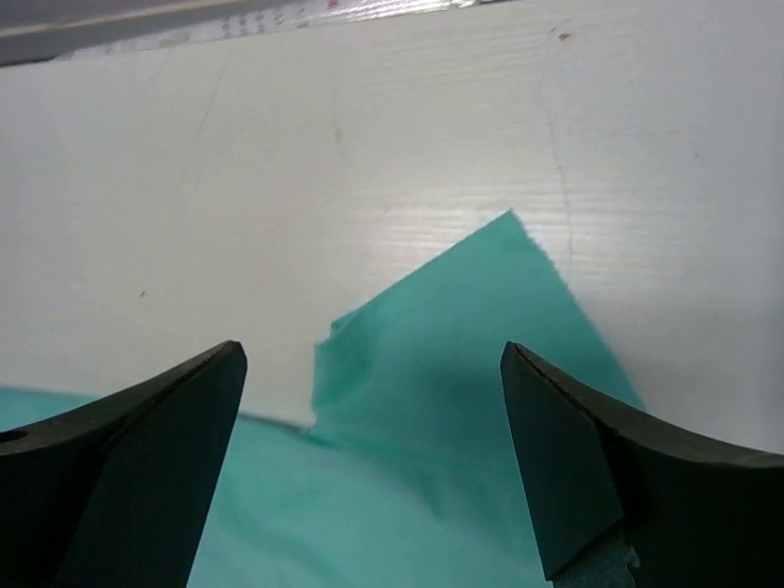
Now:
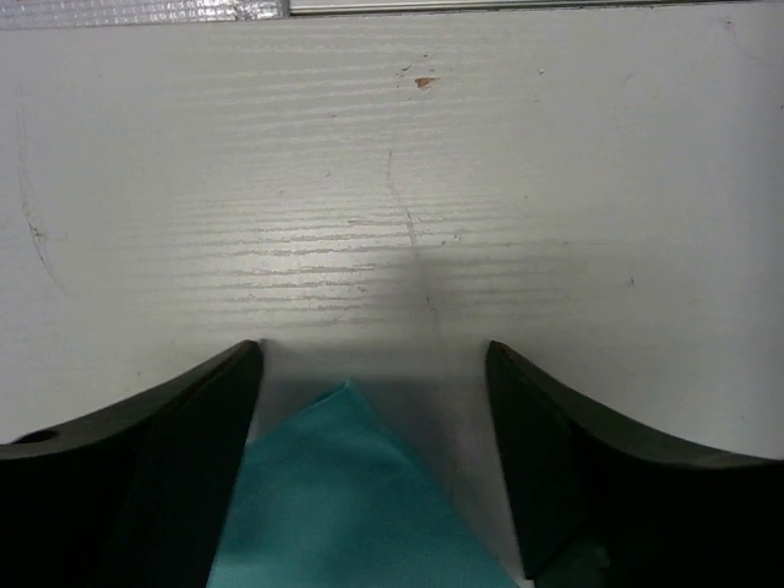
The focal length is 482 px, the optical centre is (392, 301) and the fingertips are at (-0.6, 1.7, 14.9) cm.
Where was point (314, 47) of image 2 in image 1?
[495, 21]
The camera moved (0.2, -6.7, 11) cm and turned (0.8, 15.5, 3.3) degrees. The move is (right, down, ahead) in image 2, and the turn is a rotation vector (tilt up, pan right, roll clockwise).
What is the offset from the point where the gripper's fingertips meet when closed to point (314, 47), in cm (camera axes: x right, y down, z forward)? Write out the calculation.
In image 1: (495, 21)
Lens distortion: small, but the point shifts too little to triangulate reliably
Depth by eye: about 14.9 cm
Right of the camera = (x - centre x) * depth / focal length = (314 - 392) * 14.9 / 482 = -2.4 cm
Down from the camera = (y - centre y) * depth / focal length = (47 - 301) * 14.9 / 482 = -7.9 cm
Offset = (right, down, depth) - fingertips = (-2.4, -7.9, 14.9) - (-0.6, 1.7, 14.9) = (-1.8, -9.6, 0.0) cm
Between the fingers? no
